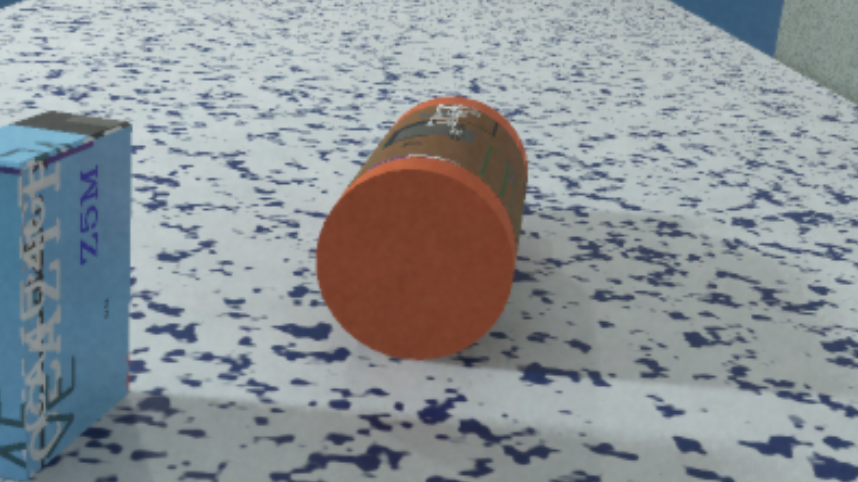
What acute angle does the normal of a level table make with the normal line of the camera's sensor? 74°.
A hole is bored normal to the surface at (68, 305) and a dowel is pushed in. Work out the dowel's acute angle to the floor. 0°.
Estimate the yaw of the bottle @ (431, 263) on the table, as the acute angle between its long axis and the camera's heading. 5°.
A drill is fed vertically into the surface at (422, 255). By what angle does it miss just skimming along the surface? 0°.
